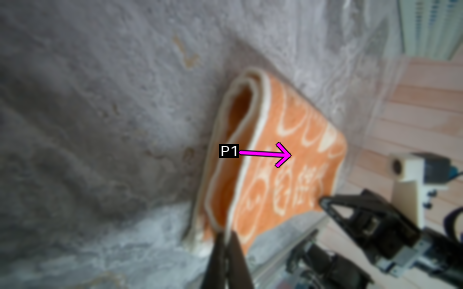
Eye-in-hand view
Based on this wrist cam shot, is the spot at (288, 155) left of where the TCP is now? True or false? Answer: False.
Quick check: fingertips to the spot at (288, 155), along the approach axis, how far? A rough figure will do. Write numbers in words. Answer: Six centimetres.
